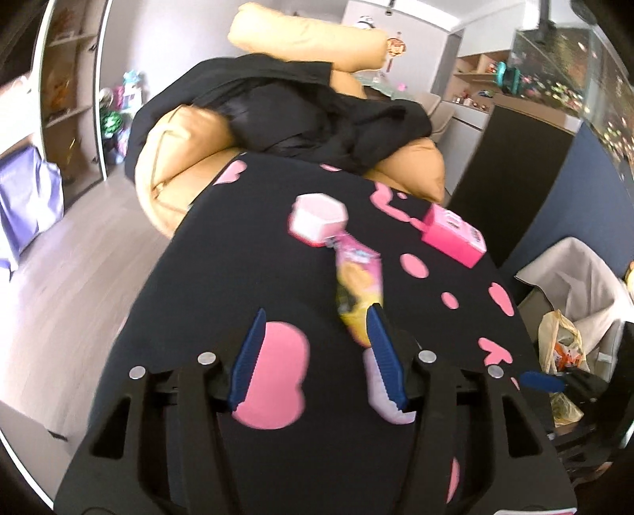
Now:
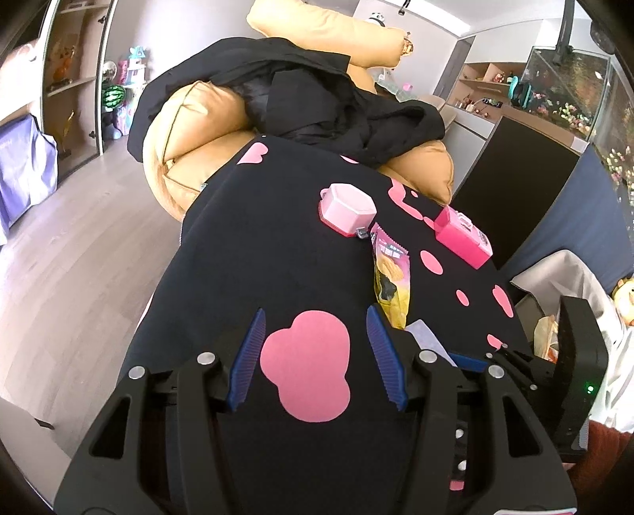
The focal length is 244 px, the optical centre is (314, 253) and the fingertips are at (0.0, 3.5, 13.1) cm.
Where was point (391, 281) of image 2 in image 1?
[357, 290]
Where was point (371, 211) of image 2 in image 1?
[341, 218]
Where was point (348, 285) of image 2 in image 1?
[312, 295]
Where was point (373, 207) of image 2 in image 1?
[344, 214]
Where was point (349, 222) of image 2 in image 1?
[315, 232]
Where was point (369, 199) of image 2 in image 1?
[341, 206]
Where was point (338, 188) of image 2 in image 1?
[306, 199]
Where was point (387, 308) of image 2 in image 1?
[349, 320]
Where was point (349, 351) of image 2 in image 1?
[308, 363]
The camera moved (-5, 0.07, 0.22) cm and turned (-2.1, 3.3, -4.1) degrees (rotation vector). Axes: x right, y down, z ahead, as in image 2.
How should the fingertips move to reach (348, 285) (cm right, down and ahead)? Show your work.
In image 1: (312, 295)
Lens distortion: small
Without the rotation = (312, 295) rotated by (2.1, -3.3, 4.1) degrees = (295, 285)
Shift in x = 295 - 348 = -53 px
Pixels from centre = 295 - 314 = -19 px
Depth = (focal length * move right - pixels from centre * move ahead) / shift = (244 * (-5) - (-19) * 0.22) / (-53) = (-1220 - (-4.18)) / (-53) = -1215.82 / (-53) = 22.9 cm
Right of the camera = (x - centre x) * depth / focal length = (348 - 314) * 22.9 / 244 = 3.2 cm
Down from the camera = (y - centre y) * depth / focal length = (285 - 253) * 22.9 / 244 = 3.0 cm
From the fingertips = (right, down, depth) - fingertips = (3.2, 3.0, 22.9) - (0.0, 3.5, 13.1) = (3.2, -0.5, 9.8) cm
Between the fingers? no
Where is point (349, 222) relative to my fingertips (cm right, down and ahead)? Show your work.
In image 1: (315, 232)
Lens distortion: small
Without the rotation = (315, 232) rotated by (2.1, -3.3, 4.1) degrees = (303, 223)
Shift in x = 303 - 349 = -46 px
Pixels from centre = 303 - 314 = -11 px
Depth = (focal length * move right - pixels from centre * move ahead) / shift = (244 * (-5) - (-11) * 0.22) / (-46) = (-1220 - (-2.42)) / (-46) = -1217.58 / (-46) = 26.5 cm
Right of the camera = (x - centre x) * depth / focal length = (349 - 314) * 26.5 / 244 = 3.8 cm
Down from the camera = (y - centre y) * depth / focal length = (222 - 253) * 26.5 / 244 = -3.4 cm
From the fingertips = (right, down, depth) - fingertips = (3.8, -3.4, 26.5) - (0.0, 3.5, 13.1) = (3.8, -6.9, 13.4) cm
Between the fingers? no
